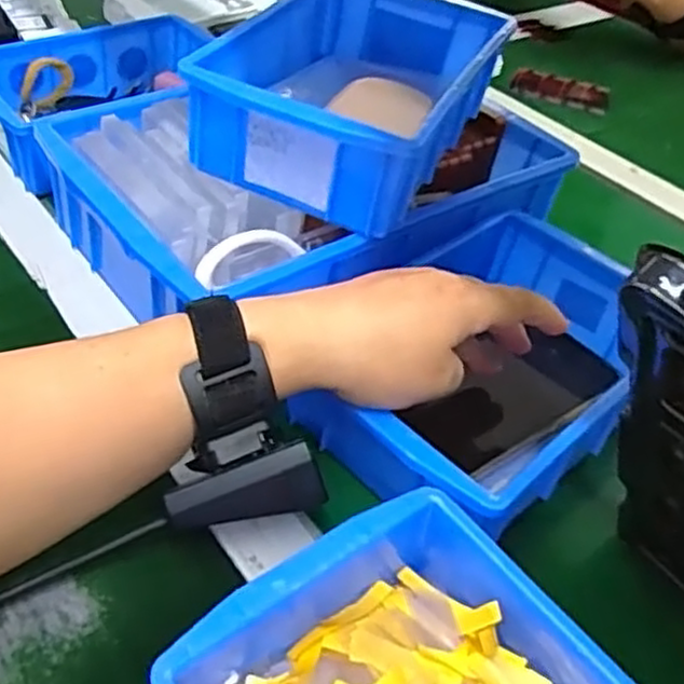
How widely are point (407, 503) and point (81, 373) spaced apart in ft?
0.451

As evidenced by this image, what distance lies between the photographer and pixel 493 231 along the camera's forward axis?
18.81 inches

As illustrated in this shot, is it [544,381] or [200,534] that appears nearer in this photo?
[200,534]

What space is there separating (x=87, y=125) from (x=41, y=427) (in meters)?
0.255

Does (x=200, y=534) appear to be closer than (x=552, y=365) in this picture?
Yes

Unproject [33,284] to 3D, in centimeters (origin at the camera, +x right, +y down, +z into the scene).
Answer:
(-19.3, -3.6, 45.7)

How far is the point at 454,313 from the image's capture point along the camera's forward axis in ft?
1.112

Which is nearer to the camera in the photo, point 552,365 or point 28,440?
point 28,440

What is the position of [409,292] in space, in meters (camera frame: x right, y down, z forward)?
(0.028, -0.022, 0.338)

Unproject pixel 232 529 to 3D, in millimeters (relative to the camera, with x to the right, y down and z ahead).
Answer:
(-50, 83, 344)

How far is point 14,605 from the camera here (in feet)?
1.035

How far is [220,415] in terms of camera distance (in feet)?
0.995

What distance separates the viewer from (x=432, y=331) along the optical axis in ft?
1.085

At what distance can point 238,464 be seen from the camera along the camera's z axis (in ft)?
1.069

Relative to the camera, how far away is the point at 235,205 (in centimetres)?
41.8

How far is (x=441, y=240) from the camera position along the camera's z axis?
1.454ft

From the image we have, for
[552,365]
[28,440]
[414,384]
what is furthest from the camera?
[552,365]

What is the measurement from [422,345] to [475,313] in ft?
0.111

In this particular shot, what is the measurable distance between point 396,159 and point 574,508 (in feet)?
0.799

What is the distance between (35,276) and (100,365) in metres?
0.203

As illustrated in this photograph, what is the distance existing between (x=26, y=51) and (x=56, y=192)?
151 millimetres

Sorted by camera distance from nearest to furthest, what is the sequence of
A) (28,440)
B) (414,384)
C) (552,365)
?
1. (28,440)
2. (414,384)
3. (552,365)

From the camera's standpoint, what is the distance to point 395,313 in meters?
0.327
